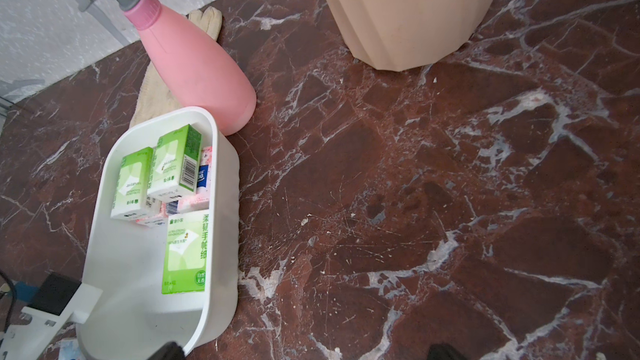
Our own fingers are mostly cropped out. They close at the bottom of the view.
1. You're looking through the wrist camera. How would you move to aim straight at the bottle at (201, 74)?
Left by 114 mm, up by 85 mm
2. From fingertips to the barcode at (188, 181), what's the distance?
~240 mm
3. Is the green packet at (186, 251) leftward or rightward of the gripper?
Left
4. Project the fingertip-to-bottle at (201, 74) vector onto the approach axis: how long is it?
~241 mm
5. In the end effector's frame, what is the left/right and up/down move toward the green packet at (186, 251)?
Left by 115 mm, down by 56 mm
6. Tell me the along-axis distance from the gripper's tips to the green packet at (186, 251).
~136 mm
